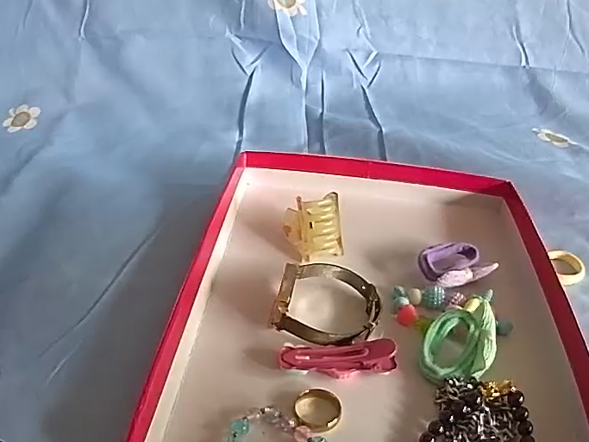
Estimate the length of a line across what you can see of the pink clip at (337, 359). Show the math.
Physical span ≈ 5.6 cm
Edges: (280, 364), (395, 355)
Apparent span = √((395 − 280)² + (364 − 355)²) = 115 px
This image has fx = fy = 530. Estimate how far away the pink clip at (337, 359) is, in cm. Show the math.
Depth = focal length × physical span ÷ apparent span = 530 × 5.6 ÷ 115 = 25.8 cm
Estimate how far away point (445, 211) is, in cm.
37.6
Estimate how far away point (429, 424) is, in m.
0.227
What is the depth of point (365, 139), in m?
0.468
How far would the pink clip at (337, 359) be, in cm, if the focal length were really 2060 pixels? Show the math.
Depth = focal length × physical span ÷ apparent span = 2060 × 5.6 ÷ 115 = 100.3 cm
